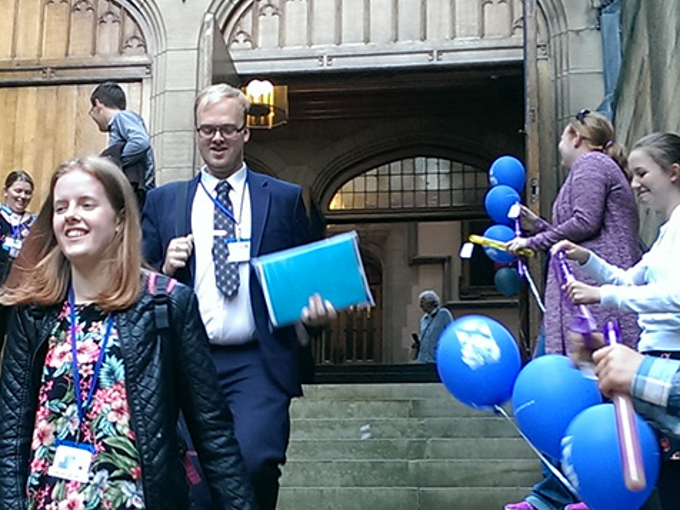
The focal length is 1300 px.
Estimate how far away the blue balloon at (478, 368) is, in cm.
412.5
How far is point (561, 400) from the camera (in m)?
3.938
